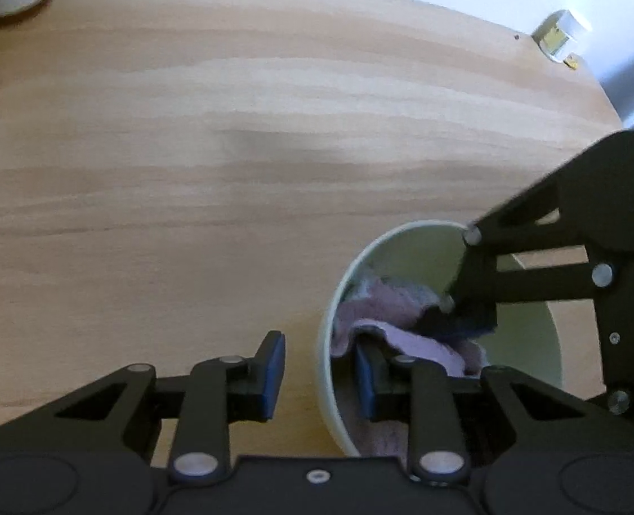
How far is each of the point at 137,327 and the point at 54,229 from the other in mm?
68

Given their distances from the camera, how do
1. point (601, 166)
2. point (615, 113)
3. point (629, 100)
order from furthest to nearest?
point (629, 100)
point (615, 113)
point (601, 166)

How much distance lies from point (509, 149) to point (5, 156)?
0.367 metres

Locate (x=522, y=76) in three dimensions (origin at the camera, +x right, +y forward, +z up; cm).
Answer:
(21.9, 38.4, 19.1)

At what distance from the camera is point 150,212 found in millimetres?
208

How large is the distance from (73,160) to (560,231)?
0.797 feet

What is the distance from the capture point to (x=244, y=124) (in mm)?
247

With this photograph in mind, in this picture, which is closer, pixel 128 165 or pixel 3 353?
pixel 3 353

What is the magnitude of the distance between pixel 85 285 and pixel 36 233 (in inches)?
1.61

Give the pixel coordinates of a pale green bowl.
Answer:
[528,336]

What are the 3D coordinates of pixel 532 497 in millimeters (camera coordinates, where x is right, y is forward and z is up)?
(30, 48, -35)

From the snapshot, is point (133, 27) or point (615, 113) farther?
point (615, 113)

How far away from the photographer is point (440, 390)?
8.7 cm

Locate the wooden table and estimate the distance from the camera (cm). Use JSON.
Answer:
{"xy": [207, 146], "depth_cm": 23.3}

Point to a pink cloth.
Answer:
(393, 309)

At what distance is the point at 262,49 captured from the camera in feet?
0.905

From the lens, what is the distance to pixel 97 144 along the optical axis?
211 mm

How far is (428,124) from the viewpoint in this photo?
0.300 m

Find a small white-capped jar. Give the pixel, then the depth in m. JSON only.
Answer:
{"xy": [559, 33], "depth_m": 0.406}

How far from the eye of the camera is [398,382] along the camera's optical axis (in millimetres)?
102

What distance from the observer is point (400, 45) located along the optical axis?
12.94 inches
